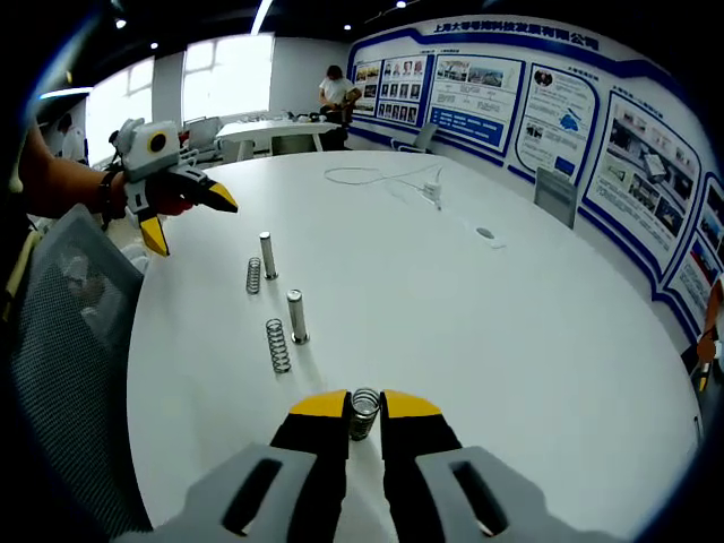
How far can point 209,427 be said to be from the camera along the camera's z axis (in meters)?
0.132

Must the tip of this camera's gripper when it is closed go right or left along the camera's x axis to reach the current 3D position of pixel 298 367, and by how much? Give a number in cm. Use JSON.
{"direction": "left", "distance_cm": 6.3}

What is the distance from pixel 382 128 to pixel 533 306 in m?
3.751

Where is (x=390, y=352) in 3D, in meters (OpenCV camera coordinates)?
(0.023, 0.066, 0.213)

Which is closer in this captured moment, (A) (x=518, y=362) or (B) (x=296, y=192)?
(A) (x=518, y=362)

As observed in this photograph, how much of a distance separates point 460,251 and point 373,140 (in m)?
3.854

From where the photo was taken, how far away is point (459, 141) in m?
2.141

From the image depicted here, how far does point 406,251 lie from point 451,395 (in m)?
0.215

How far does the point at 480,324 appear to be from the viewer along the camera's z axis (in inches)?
9.89

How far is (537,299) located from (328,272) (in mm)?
314

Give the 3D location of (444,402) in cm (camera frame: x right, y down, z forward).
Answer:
(6.7, 10.4, 17.8)

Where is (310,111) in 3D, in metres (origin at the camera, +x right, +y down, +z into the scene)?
(-1.064, -3.233, 3.643)

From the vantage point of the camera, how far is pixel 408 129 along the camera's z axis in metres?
2.729

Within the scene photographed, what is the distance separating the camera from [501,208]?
59.2 centimetres

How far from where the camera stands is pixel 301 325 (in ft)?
0.638

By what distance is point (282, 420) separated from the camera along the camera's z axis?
152 millimetres

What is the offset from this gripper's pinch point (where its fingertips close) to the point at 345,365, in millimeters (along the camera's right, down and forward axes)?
(-22, 12, 72)

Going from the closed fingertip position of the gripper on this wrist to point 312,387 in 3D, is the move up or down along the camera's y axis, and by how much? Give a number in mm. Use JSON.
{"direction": "down", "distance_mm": 25}

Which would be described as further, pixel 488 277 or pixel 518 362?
pixel 488 277

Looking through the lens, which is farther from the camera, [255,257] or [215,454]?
[255,257]

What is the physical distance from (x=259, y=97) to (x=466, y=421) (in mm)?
4858

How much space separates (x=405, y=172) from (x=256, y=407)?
28.75 inches

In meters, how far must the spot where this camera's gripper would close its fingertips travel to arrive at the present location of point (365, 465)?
0.072

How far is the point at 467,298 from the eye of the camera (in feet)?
0.928

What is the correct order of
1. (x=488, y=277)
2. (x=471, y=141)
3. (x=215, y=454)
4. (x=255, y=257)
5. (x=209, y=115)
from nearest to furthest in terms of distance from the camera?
(x=215, y=454)
(x=255, y=257)
(x=488, y=277)
(x=471, y=141)
(x=209, y=115)

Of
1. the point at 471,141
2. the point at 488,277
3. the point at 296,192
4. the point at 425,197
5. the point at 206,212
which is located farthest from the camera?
the point at 471,141

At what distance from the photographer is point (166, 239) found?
1.004ft
